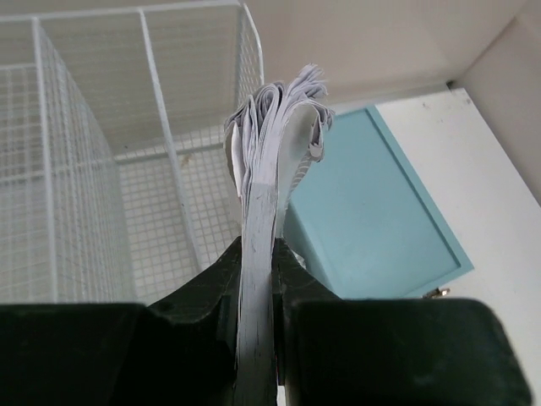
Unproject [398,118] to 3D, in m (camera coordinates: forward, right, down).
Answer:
(0.614, 0.234, -0.166)

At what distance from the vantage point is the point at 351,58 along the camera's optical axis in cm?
52.1

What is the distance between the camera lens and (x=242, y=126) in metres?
0.144

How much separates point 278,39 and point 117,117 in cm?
23.7

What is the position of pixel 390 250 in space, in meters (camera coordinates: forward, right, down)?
(0.353, 0.125, 0.046)

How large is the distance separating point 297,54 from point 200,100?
0.502ft

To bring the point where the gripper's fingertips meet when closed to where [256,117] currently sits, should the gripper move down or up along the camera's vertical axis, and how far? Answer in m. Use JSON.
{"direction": "up", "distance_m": 0.055}

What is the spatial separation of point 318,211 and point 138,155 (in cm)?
30.9

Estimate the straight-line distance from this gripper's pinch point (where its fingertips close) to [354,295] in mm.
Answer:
212

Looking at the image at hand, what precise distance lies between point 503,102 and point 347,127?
41.3 centimetres

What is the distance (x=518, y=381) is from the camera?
0.029 m

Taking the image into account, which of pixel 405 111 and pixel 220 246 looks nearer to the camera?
pixel 220 246

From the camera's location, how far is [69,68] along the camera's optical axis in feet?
1.118

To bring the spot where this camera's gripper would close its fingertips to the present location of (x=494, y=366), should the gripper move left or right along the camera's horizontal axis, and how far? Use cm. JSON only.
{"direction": "right", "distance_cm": 2.6}

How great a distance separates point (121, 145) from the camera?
0.489m

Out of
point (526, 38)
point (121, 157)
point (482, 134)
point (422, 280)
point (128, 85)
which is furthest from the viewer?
point (482, 134)

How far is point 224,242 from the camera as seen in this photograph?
18.84 inches

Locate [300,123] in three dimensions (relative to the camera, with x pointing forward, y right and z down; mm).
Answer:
(157, 13, -40)

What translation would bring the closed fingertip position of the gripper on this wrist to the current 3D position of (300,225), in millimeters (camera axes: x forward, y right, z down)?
(199, 35, 2)

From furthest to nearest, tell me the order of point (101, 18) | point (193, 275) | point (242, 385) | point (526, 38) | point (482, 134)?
1. point (482, 134)
2. point (526, 38)
3. point (193, 275)
4. point (101, 18)
5. point (242, 385)

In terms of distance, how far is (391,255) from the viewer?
0.351m

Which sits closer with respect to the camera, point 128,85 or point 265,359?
point 265,359

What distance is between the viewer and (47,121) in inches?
9.57

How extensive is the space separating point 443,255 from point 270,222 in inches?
12.03

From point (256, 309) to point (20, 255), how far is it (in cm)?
45.9

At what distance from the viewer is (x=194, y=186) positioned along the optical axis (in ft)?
1.652

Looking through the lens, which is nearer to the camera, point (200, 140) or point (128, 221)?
point (128, 221)
